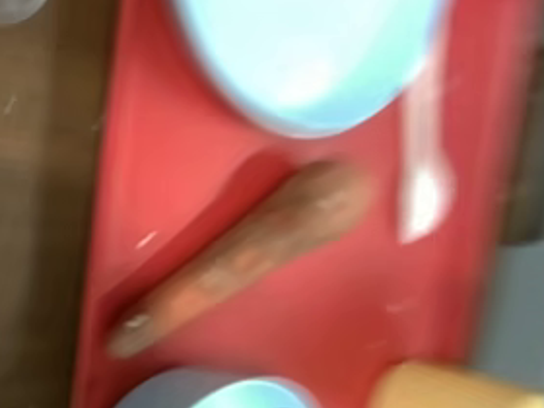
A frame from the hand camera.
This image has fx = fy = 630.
Does the point at (527, 271) fall at a range of less than 1m from the camera? -> yes
Which one is more in the foreground, the point at (4, 280) or the point at (309, 280)? -> point at (4, 280)
From the camera's point of view, is the point at (473, 220) or the point at (0, 271) farther away? -> point at (473, 220)
Tell me how far into the scene the point at (94, 55) sits, measured from the camera. I need it in m. Number only. -> 0.240
From this vantage point, how far off is the point at (57, 239)? I need it in m. Number only. -> 0.239
